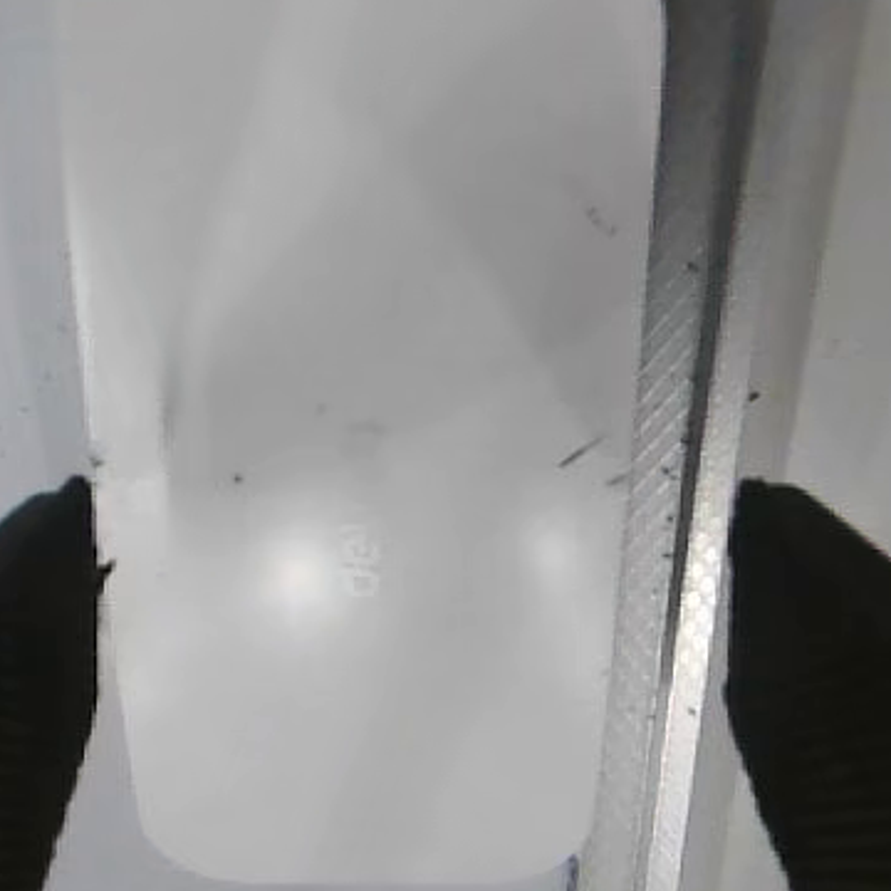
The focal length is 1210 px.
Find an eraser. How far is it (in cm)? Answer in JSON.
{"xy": [365, 436], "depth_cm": 13.3}
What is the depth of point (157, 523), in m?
0.139
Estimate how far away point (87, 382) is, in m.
0.133
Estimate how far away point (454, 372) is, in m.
0.130
